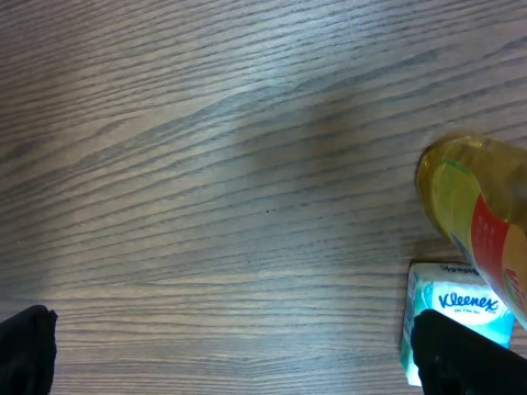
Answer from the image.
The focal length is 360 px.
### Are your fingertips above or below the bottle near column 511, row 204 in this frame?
below

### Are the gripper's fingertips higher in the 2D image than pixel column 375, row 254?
no

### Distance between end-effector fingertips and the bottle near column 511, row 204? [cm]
9.8 centimetres

